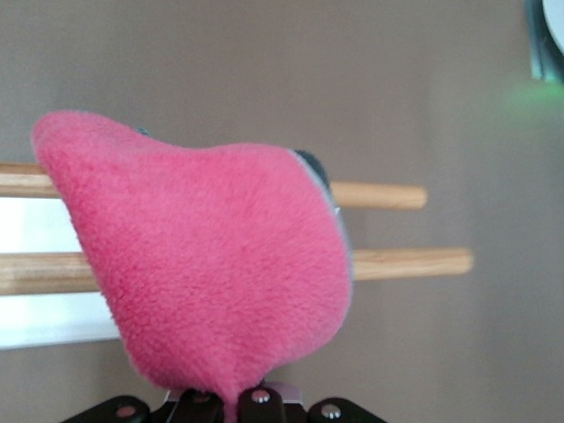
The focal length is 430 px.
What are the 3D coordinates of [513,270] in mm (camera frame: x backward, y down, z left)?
(-421, 58, -225)

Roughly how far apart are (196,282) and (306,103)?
251 millimetres

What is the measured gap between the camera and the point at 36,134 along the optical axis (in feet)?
0.520

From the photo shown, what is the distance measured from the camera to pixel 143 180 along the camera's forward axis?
5.61 inches

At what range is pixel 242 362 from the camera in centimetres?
13.0

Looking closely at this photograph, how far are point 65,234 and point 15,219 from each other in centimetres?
2.9

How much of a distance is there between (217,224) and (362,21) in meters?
0.327

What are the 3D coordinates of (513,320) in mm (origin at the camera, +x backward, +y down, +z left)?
(-409, 103, -219)

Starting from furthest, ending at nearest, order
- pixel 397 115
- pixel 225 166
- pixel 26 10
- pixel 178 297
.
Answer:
pixel 397 115 → pixel 26 10 → pixel 225 166 → pixel 178 297

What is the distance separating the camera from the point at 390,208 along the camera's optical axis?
0.244 meters

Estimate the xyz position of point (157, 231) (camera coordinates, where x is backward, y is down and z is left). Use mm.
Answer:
(-136, 6, 40)

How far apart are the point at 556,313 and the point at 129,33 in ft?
1.546

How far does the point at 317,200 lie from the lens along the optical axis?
0.154m

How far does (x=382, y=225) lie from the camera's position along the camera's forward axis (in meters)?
0.364

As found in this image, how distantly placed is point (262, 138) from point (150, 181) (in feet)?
0.645

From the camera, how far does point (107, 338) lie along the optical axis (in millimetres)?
261

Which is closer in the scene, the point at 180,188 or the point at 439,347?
the point at 180,188

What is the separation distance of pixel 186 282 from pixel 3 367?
17.7 centimetres

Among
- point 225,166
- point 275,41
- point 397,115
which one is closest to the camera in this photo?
point 225,166

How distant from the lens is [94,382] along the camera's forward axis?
254mm

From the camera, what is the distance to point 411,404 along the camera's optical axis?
34.7cm

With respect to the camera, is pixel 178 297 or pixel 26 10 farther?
pixel 26 10

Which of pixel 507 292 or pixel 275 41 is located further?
pixel 507 292
